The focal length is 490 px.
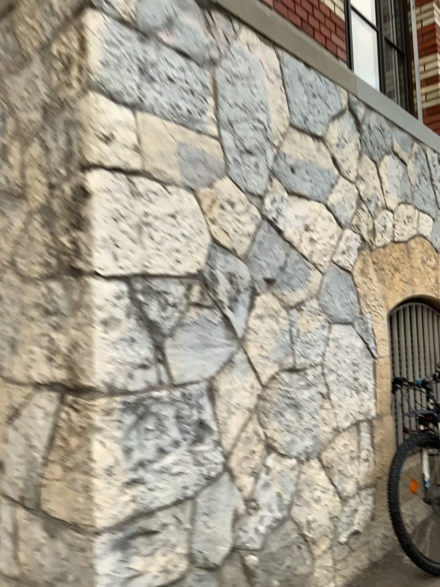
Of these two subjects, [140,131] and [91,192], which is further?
[140,131]

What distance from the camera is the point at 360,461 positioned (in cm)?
271

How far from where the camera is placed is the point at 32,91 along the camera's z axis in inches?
76.2

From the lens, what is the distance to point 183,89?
1.95 meters

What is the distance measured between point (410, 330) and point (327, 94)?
5.49ft

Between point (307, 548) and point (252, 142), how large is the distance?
1.91 m

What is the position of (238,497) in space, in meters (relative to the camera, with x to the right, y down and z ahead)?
(0.08, 0.85, 1.99)

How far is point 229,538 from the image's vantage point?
1935 millimetres

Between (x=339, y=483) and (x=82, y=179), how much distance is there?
198cm

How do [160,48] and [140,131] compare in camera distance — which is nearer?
[140,131]

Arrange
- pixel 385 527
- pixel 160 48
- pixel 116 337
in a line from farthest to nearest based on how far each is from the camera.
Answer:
pixel 385 527 → pixel 160 48 → pixel 116 337

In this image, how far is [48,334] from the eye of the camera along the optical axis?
173 cm

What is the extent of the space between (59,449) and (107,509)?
0.81 feet

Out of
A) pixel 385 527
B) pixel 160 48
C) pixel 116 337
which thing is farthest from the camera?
pixel 385 527

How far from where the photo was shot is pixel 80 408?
158 centimetres

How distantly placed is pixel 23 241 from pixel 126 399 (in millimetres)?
813

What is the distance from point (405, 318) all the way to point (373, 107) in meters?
1.42

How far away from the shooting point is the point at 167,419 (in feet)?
5.74

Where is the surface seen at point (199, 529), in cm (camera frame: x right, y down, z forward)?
(-7, 90, 183)

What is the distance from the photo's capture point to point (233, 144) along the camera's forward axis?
7.04 feet

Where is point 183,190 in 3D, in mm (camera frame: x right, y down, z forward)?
(-138, -374, 1895)

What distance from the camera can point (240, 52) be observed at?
2219mm
